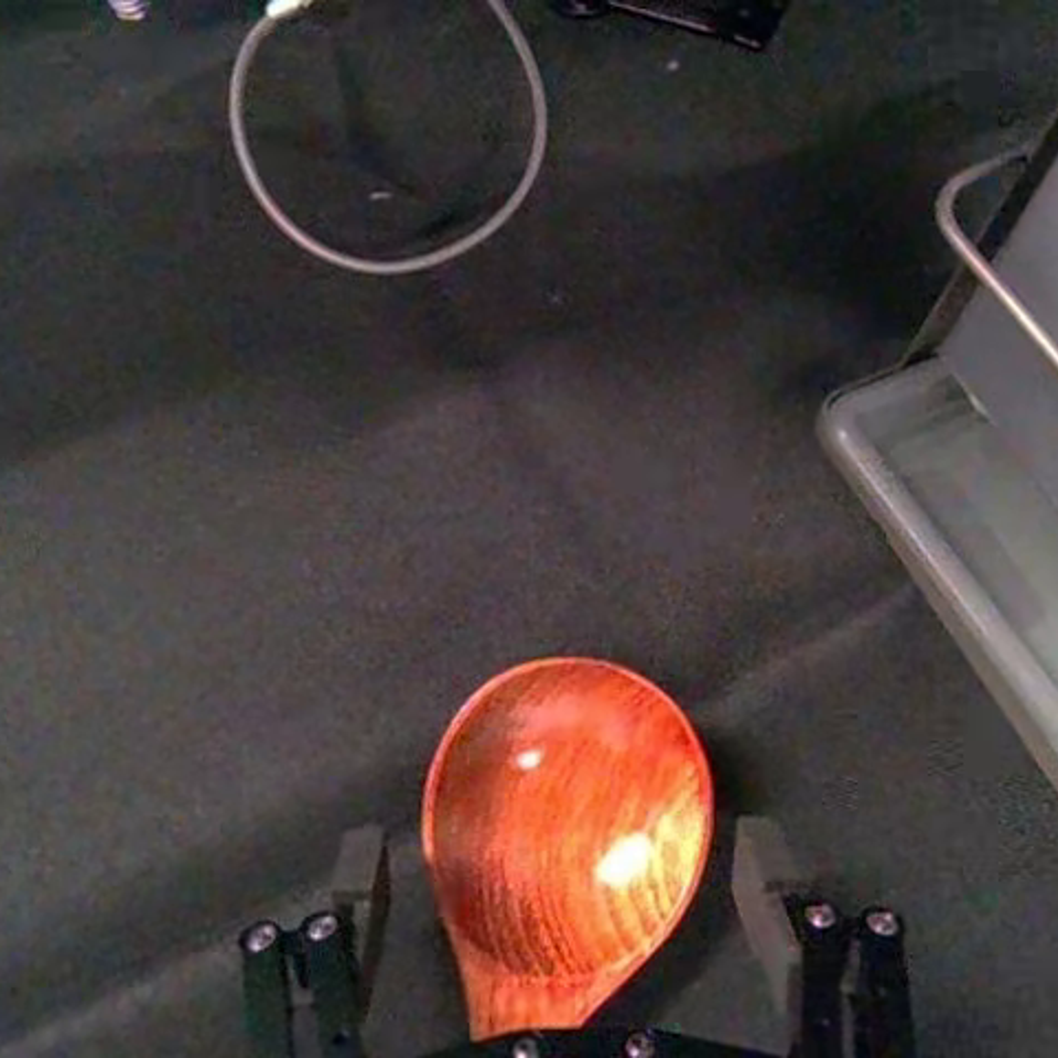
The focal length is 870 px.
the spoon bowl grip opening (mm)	62
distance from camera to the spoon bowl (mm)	192
